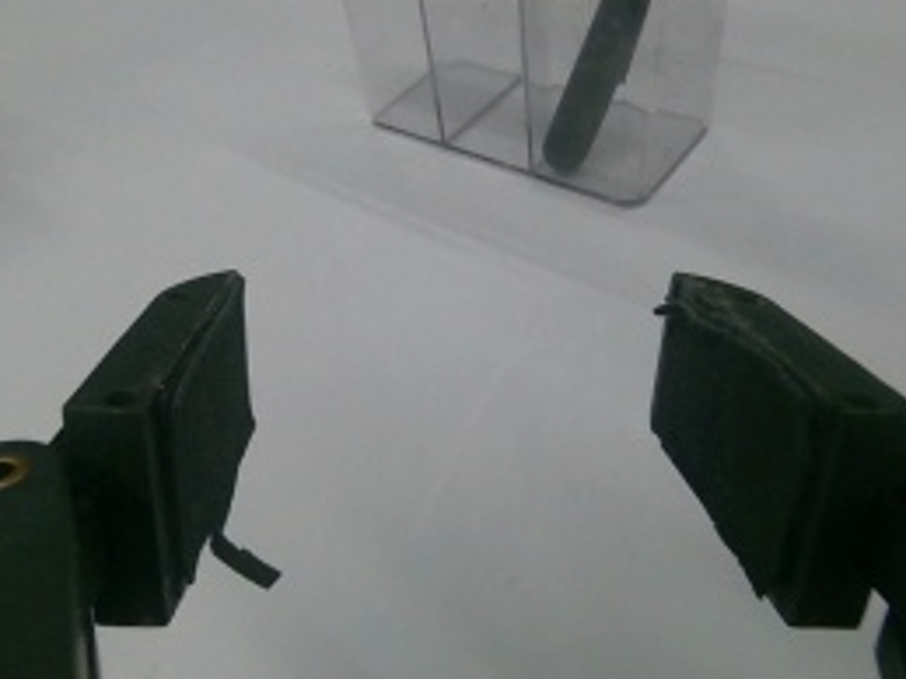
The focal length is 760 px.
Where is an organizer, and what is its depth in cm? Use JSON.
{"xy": [536, 5], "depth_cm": 22.9}
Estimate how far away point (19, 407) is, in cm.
24.9
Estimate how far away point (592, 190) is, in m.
0.266
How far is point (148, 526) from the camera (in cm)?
7.3
